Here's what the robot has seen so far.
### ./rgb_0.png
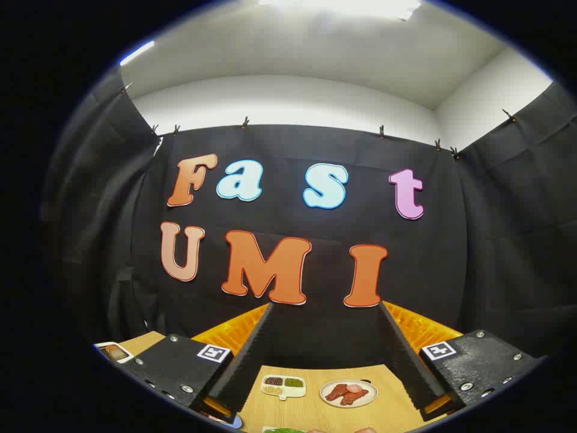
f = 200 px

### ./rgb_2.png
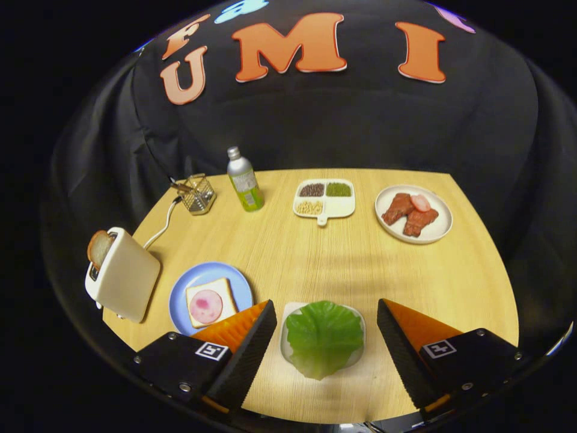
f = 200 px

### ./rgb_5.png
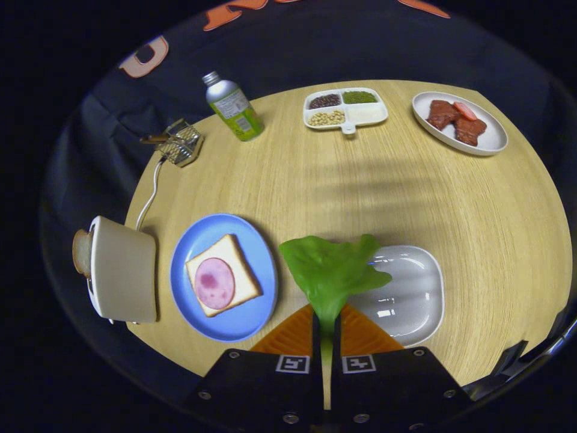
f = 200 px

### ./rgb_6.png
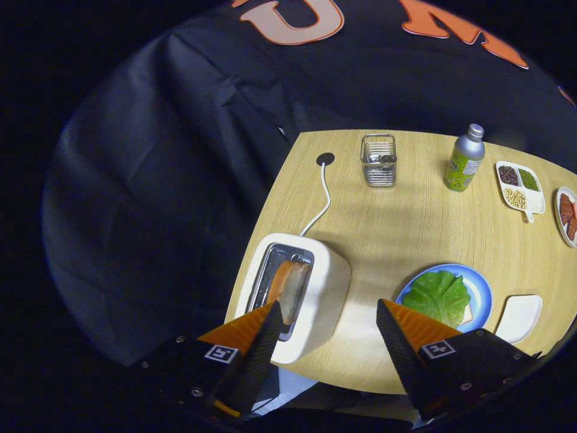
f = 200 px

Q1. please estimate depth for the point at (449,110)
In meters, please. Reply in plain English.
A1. Along the camera's viewing axis, the point at (449,110) is 0.358 m out.

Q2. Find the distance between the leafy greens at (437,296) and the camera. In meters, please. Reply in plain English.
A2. The z-distance from the camera to the leafy greens at (437,296) is 0.244 m.

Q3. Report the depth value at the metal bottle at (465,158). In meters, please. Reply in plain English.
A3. The metal bottle at (465,158) is at a depth of 0.235 m.

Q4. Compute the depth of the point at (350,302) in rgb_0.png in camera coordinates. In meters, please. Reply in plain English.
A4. The estimated depth of the point at (350,302) in rgb_0.png from the camera is 0.706 m.

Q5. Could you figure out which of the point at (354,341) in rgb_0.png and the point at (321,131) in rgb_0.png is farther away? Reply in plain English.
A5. Of the point at (354,341) in rgb_0.png and the point at (321,131) in rgb_0.png, the one farther from the camera is the point at (321,131) in rgb_0.png.

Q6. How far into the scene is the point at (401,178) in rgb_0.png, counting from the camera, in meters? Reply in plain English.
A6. The scene depth at the point at (401,178) in rgb_0.png is 0.874 m.

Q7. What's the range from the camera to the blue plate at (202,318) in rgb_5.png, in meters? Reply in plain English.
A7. The camera is separated from the blue plate at (202,318) in rgb_5.png by 0.252 m.

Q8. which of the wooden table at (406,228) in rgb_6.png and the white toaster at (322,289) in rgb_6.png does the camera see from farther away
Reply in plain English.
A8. In terms of distance to the camera, between the wooden table at (406,228) in rgb_6.png and the white toaster at (322,289) in rgb_6.png the larger belongs to the wooden table.

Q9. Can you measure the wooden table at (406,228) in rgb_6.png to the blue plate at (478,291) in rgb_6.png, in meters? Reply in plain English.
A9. The vector from the wooden table at (406,228) in rgb_6.png to the blue plate at (478,291) in rgb_6.png has a length of 0.223 m.

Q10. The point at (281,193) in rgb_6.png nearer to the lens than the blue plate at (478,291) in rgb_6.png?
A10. No.

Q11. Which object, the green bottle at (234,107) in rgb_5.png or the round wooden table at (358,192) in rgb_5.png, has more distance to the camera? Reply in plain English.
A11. Given the green bottle at (234,107) in rgb_5.png and the round wooden table at (358,192) in rgb_5.png, the farther one from the lens is the green bottle.

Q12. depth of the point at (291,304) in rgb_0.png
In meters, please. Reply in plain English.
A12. The point at (291,304) in rgb_0.png lies at roughly 0.736 m from the camera.

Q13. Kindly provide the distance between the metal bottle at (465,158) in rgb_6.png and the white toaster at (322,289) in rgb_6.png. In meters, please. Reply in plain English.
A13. Between the metal bottle at (465,158) in rgb_6.png and the white toaster at (322,289) in rgb_6.png, the distance is 0.357 m.

